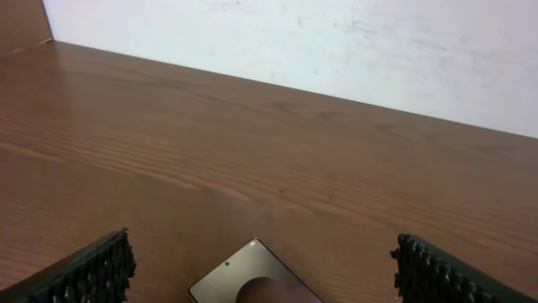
Relative to the gripper, the phone is on the left.
In the pointing direction, the distance still to close between the jaws and the phone is nine centimetres.
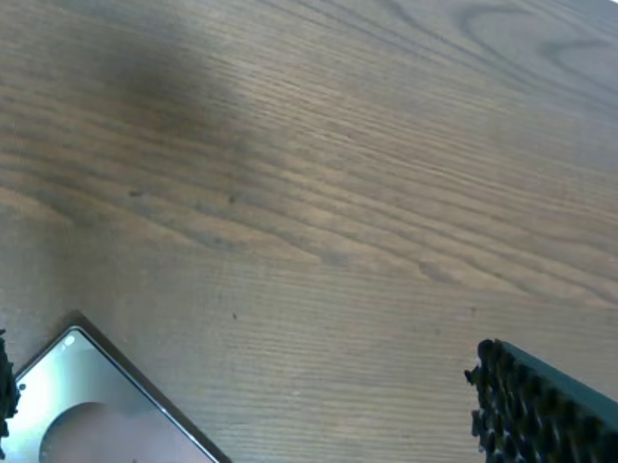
Relative to the gripper, the phone is on the left.
In the pointing direction, the distance still to close between the jaws and the phone is ten centimetres.
